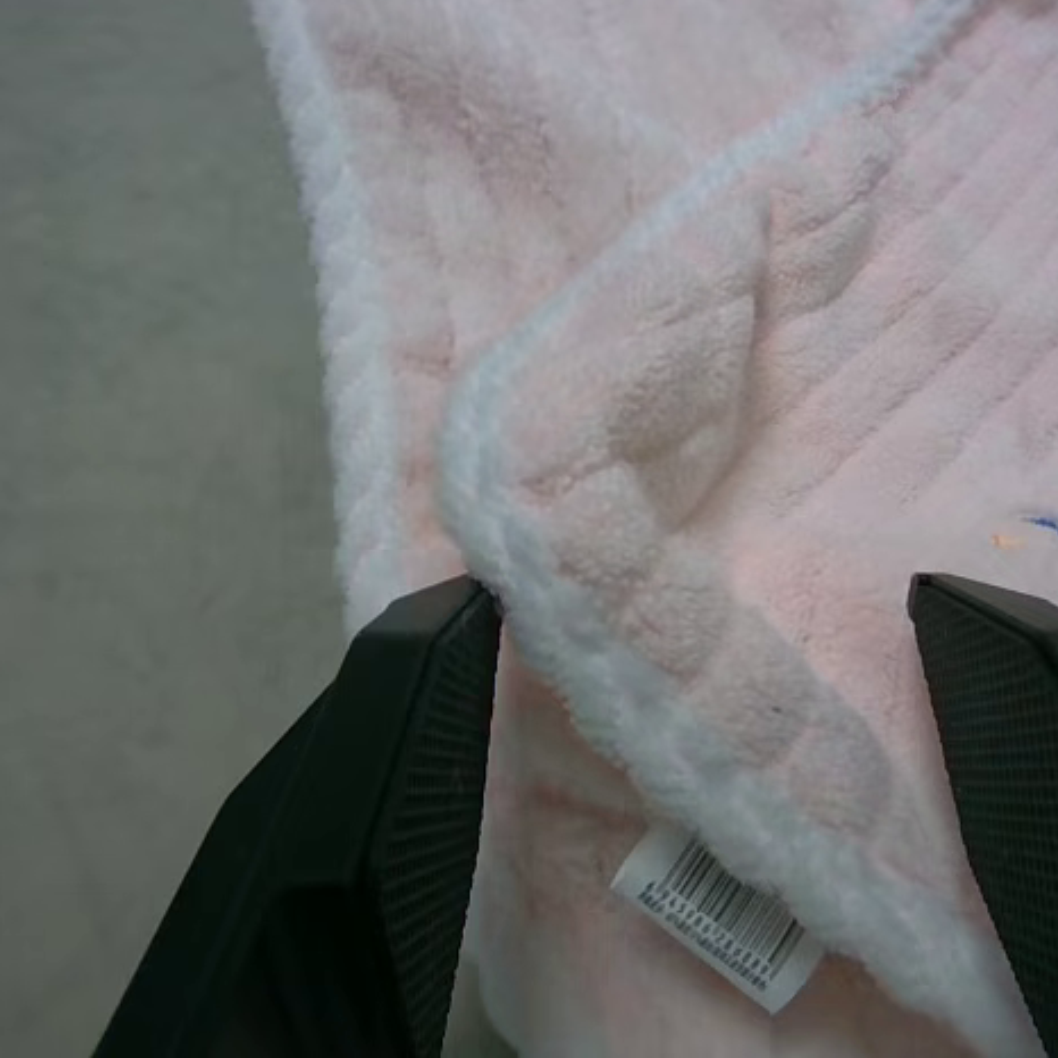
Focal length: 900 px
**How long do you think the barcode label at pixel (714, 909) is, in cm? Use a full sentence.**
Judging from the image, the barcode label at pixel (714, 909) is about 2.2 centimeters long.

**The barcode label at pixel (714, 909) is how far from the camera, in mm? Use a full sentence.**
From the lens, the barcode label at pixel (714, 909) is about 90 millimeters away.

